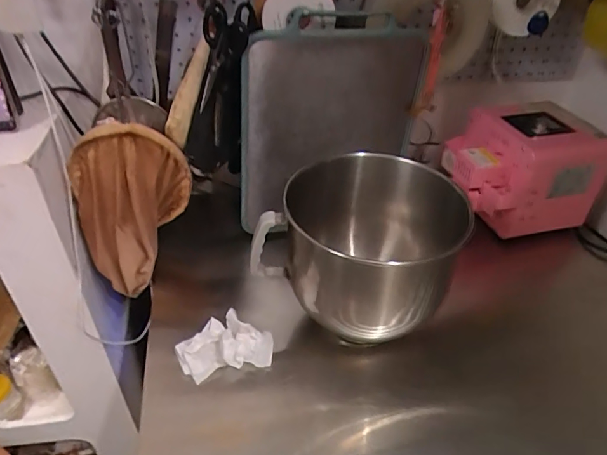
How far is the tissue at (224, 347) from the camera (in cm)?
63.3
